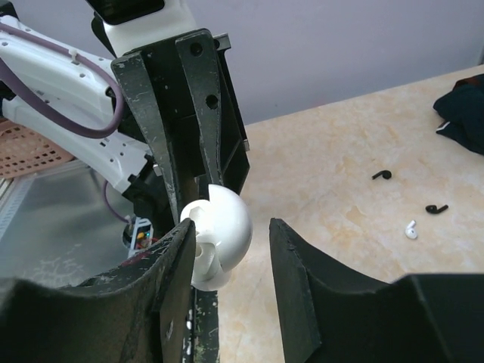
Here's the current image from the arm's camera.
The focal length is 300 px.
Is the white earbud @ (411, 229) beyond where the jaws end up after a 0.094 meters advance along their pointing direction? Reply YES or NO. YES.
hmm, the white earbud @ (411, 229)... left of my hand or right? Right.
